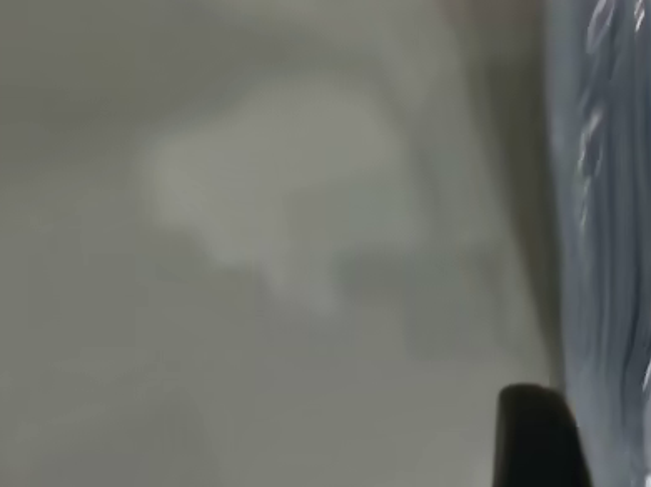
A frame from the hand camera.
Measured from the camera, point (159, 462) is 20.3 centimeters away.
The z-distance from the camera to point (571, 322) is 22.9 centimeters.
The vector from point (254, 30) to point (571, 322) has a length of 9.6 centimeters.
Point (249, 319) is at a depth of 20.6 centimeters.
Looking through the camera, point (164, 397) is about 20.2 centimeters away.
Along the camera's viewing axis, point (254, 30) is 20.3 centimeters out.
